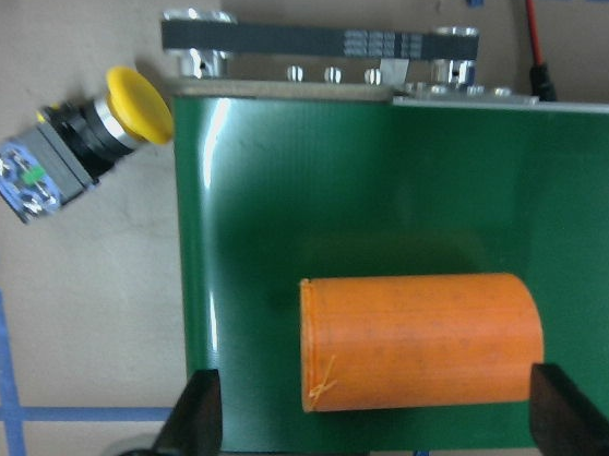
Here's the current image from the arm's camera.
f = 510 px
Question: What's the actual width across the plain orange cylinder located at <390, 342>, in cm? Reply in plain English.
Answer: The span of the plain orange cylinder located at <390, 342> from edge to edge is 4.3 centimetres.

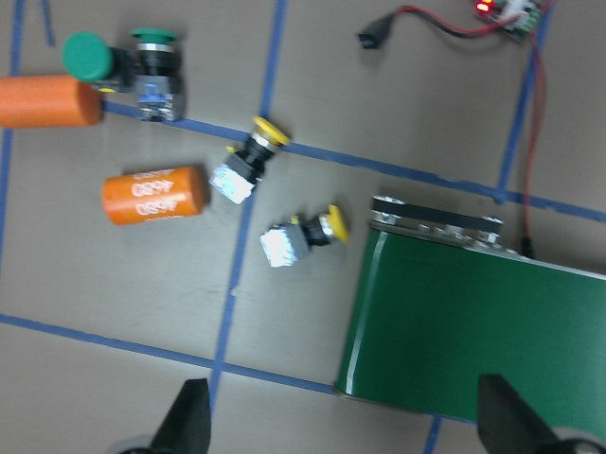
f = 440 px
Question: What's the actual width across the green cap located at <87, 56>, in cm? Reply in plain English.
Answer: The span of the green cap located at <87, 56> from edge to edge is 3.8 centimetres.

